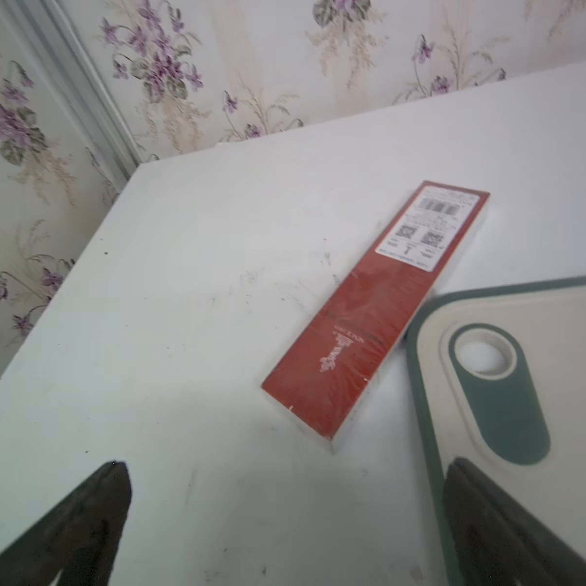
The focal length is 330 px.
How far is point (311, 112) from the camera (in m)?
0.443
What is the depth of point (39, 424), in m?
0.233
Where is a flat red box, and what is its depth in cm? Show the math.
Position in the image: (376, 309)
Opposite edges: (346, 276), (411, 318)
Span in the image = sqrt((411 - 346)**2 + (318 - 276)**2) = 77 px
Actual span ~ 5.1 cm
Distance from the camera = focal length * actual span / span in the image = 330 * 5.1 / 77 = 21.9 cm
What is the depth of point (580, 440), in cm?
14.0
